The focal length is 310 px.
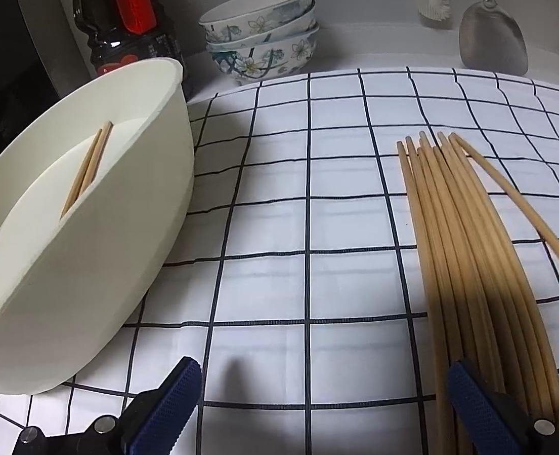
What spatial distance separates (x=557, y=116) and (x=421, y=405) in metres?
0.31

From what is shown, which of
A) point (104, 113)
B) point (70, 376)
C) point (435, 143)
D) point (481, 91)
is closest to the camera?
point (70, 376)

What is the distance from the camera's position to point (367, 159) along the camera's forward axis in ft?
0.66

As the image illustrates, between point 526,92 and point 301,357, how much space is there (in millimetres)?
324

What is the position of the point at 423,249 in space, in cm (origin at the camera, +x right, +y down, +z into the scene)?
(7.3, 1.0, 14.6)

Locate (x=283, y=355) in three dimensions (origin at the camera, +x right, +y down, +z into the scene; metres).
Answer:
(0.001, 0.055, 0.127)

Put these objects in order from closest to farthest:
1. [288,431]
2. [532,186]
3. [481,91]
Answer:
[288,431], [532,186], [481,91]

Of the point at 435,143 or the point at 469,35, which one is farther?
the point at 469,35

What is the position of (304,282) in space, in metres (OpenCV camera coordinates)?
(0.012, 0.027, 0.149)

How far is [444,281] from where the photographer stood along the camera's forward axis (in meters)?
0.13

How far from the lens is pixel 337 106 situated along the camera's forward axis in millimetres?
243

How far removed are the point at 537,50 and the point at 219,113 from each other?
0.46m

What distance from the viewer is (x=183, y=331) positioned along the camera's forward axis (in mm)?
144

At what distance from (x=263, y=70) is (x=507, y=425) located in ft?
1.02

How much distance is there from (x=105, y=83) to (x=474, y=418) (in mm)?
361

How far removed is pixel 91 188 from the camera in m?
0.10

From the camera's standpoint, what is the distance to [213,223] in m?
0.19

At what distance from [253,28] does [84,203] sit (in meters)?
0.22

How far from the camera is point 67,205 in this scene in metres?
0.20

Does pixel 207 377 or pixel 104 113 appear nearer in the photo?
pixel 207 377

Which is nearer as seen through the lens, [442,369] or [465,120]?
[442,369]

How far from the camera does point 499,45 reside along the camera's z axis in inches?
9.29

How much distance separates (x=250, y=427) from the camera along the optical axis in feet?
0.36
